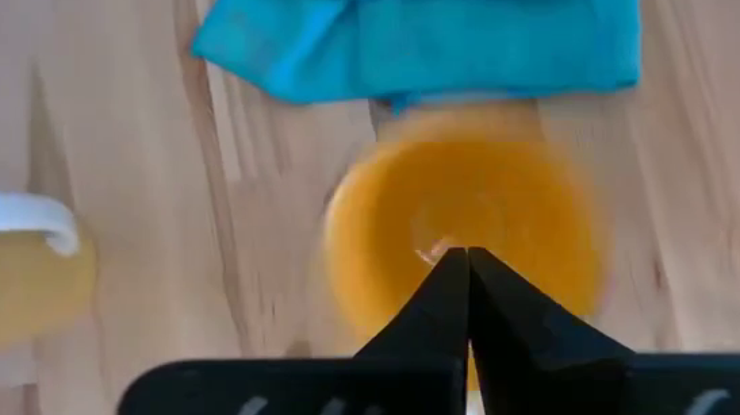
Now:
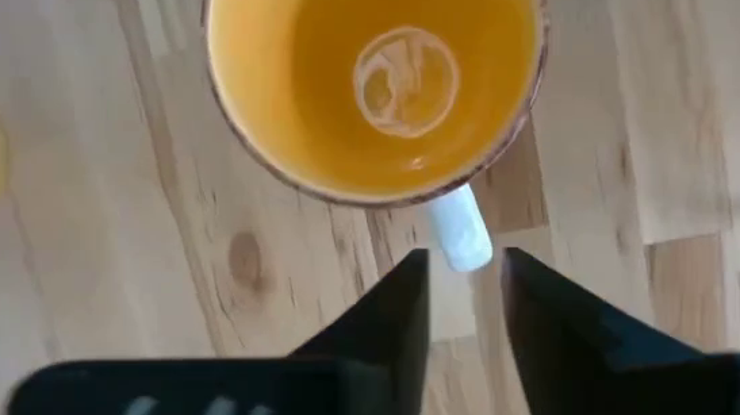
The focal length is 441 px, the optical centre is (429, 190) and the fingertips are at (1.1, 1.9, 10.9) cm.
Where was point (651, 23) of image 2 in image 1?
[672, 147]
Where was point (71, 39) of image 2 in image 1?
[160, 167]
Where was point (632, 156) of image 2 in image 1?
[665, 267]
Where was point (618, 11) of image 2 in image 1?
[641, 138]
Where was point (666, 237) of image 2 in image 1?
[705, 343]
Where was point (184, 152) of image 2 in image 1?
[248, 267]
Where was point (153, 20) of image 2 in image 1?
[230, 153]
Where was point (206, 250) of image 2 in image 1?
[262, 353]
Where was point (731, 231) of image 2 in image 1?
out of view
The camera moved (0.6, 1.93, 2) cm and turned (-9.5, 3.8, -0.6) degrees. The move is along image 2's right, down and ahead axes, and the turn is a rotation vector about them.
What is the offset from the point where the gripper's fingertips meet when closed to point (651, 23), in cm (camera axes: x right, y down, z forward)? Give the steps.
Match in image 1: (672, 147)
Lens distortion: small
With the camera's turn undone = (672, 147) rotated by (9.5, -3.8, 0.6) degrees = (642, 76)
Disparity in y = 76 - 23 = 53 px
Pixels from centre = 76 - 190 = -114 px
Depth = (focal length · move down - pixels from centre · move ahead) / disparity = (441 · 1.93 - (-114) · 2) / 53 = (851.13 - (-228)) / 53 = 1079.13 / 53 = 20.4 cm
Right of the camera ≈ 10.4 cm
Down from the camera ≈ -7.8 cm
Offset = (right, down, depth) - fingertips = (10.4, -7.8, 20.4) - (1.1, 1.9, 10.9) = (9.3, -9.7, 9.5) cm
Is that point where the fingertips would close? no
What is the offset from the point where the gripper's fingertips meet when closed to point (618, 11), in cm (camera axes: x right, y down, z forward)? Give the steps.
Match in image 1: (641, 138)
Lens distortion: small
With the camera's turn undone = (641, 138) rotated by (9.5, -3.8, 0.6) degrees = (613, 66)
Disparity in y = 66 - 11 = 55 px
Pixels from centre = 66 - 190 = -124 px
Depth = (focal length · move down - pixels from centre · move ahead) / disparity = (441 · 1.93 - (-124) · 2) / 55 = (851.13 - (-248)) / 55 = 1099.13 / 55 = 20.0 cm
Right of the camera ≈ 8.7 cm
Down from the camera ≈ -8.2 cm
Offset = (right, down, depth) - fingertips = (8.7, -8.2, 20.0) - (1.1, 1.9, 10.9) = (7.6, -10.1, 9.1) cm
Is that point where the fingertips would close? no
